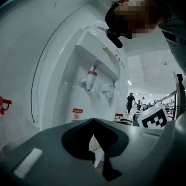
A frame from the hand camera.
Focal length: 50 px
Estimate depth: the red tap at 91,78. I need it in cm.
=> Around 13.9cm.
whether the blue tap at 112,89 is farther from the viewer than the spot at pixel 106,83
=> nope
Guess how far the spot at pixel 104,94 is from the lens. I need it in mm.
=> Somewhere near 241mm.
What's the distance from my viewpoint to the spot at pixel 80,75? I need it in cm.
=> Close to 16.6cm.
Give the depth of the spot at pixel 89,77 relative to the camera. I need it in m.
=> Somewhere near 0.140m.
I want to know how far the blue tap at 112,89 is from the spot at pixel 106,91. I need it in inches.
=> Close to 1.3in.
